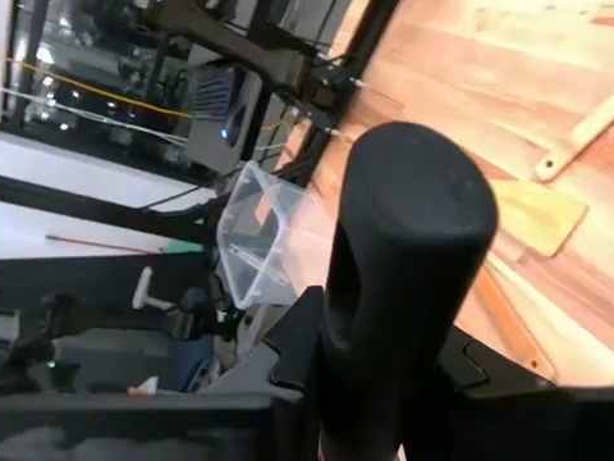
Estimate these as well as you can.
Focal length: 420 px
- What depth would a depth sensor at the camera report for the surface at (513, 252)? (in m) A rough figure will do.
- 0.47 m
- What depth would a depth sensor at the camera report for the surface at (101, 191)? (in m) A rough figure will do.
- 3.77 m
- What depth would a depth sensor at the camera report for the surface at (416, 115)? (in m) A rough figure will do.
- 0.66 m
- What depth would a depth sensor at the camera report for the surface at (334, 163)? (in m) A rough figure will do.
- 0.84 m
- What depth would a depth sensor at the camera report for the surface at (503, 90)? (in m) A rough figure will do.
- 0.53 m
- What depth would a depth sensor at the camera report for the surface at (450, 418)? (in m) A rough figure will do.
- 0.06 m
